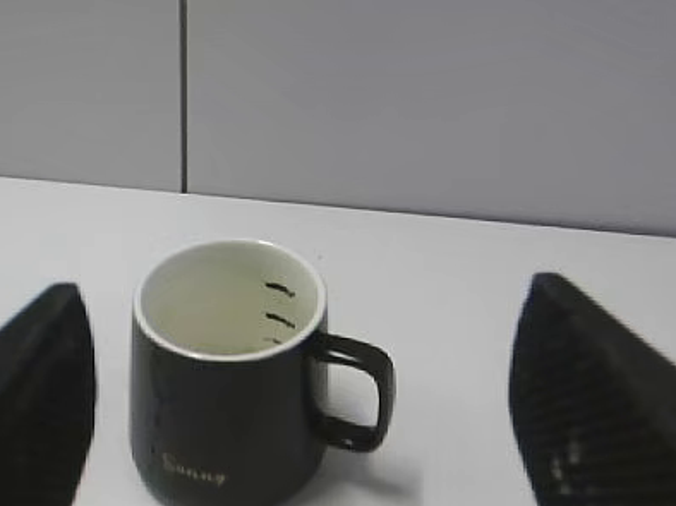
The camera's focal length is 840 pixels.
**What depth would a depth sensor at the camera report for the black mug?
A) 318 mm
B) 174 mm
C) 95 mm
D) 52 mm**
A

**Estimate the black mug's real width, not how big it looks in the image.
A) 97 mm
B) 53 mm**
A

